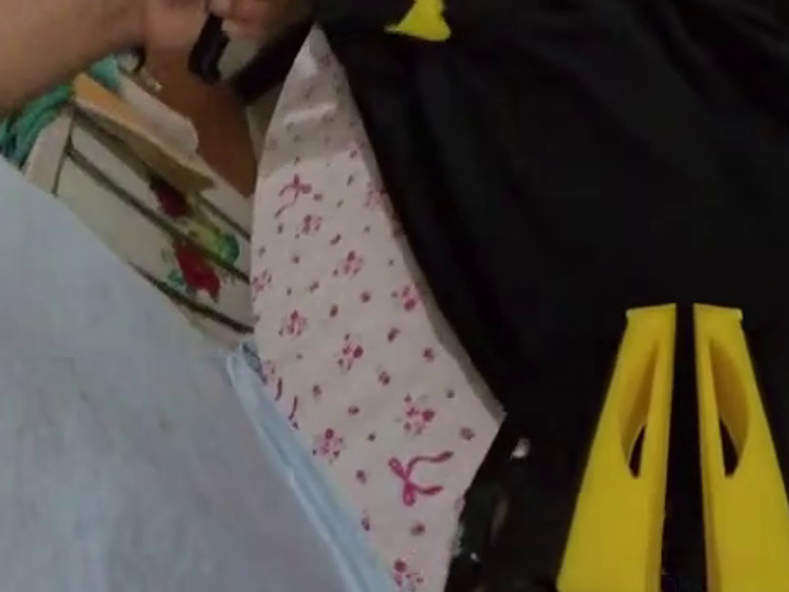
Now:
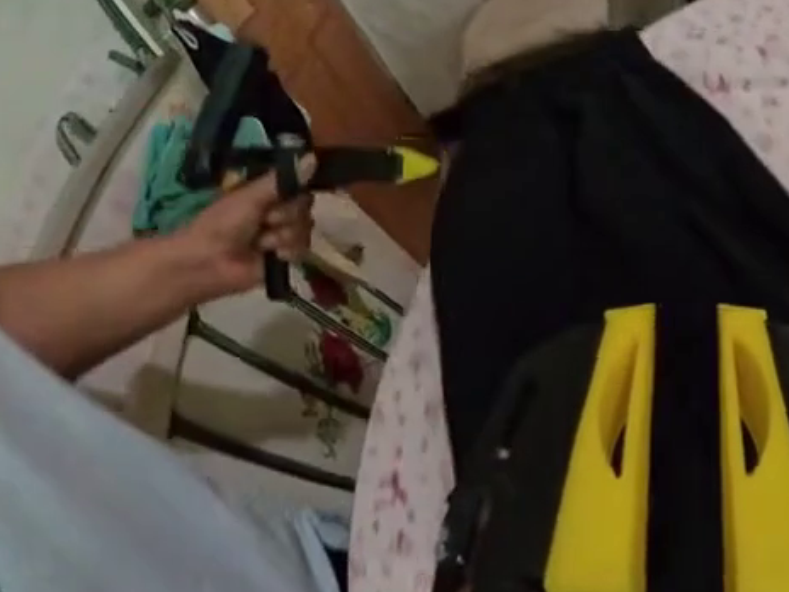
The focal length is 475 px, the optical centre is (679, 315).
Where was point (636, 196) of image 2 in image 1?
out of view
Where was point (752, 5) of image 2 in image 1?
out of view
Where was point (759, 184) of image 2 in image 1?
out of view
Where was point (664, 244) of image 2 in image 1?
out of view
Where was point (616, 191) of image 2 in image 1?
out of view
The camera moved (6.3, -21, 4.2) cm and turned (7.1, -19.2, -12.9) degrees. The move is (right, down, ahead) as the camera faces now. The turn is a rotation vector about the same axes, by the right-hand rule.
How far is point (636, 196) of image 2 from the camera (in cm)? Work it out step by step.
Same point in image 1: out of view, so can't triangulate
Depth ≈ 33.3 cm
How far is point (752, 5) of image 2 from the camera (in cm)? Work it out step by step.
Same point in image 1: out of view, so can't triangulate
Depth ≈ 46.9 cm
